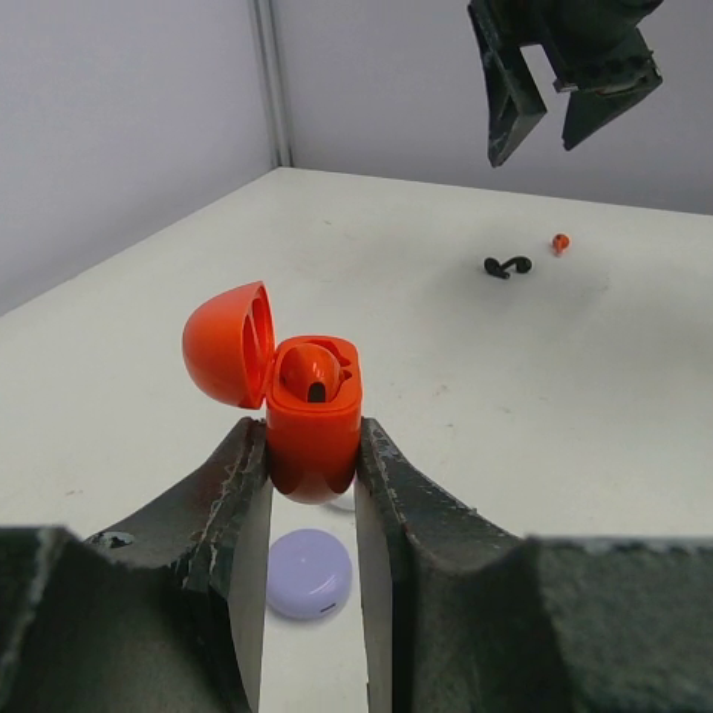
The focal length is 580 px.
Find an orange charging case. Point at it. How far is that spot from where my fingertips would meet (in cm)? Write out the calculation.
Where the fingertips would meet: at (314, 433), depth ≈ 14.9 cm
Orange charging case: at (308, 379), depth ≈ 12.2 cm
Ahead = object depth - fingertip depth = 12.2 - 14.9 = -2.7 cm
Right of the fingertips ≈ -0.1 cm
Down from the fingertips ≈ -1.4 cm
Distance = √(ahead² + right² + down²) = √((-2.7)² + (-0.1)² + (-1.4)²) = 3.0 cm
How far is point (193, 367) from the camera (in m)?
0.123
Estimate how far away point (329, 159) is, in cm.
91.8
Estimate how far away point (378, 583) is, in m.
0.086
